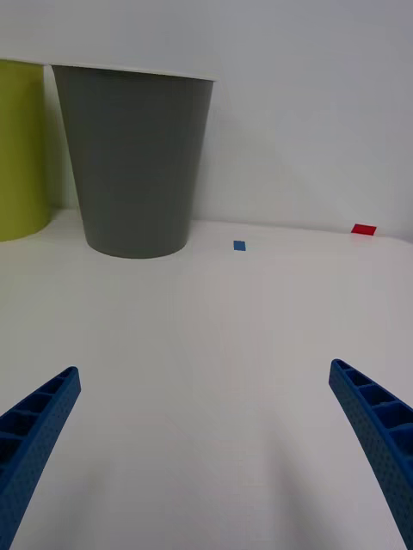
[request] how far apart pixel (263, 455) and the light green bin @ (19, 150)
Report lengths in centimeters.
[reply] Around 45.8cm.
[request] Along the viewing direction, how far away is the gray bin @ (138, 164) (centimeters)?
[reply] Around 40.1cm.
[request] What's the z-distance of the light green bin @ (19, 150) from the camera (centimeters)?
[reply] Around 44.2cm.
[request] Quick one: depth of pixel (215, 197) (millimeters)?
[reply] Around 616mm.
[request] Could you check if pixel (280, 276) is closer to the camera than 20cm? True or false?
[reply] False.
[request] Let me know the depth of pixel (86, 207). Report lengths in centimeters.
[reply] Around 45.6cm.
